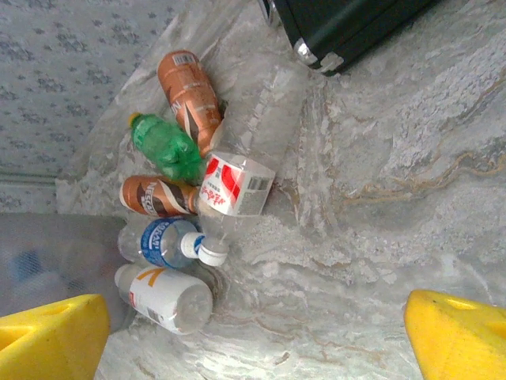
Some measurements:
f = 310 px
If the centre marker had to be moved to sit on the green bottle @ (168, 146), should the marker go right or left? left
Taking min over x of the image's centre point and the green bottle @ (168, 146), which would be picked, the object or the centre? the object
If this image were split down the middle into two tiles, which tile would lack the white bottle @ (168, 296), right or left? right
